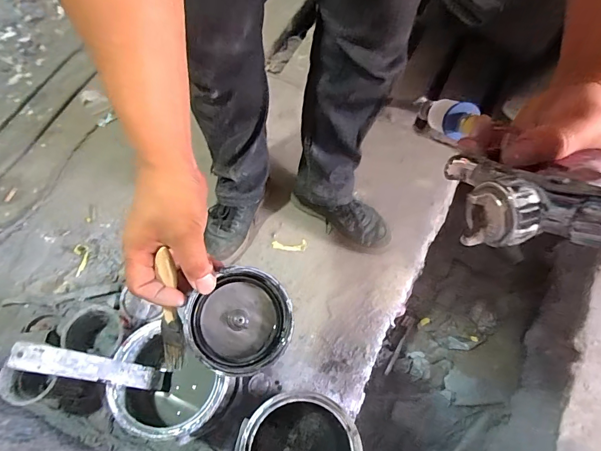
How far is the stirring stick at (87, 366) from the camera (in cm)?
50.1
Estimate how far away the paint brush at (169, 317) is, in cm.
35.7
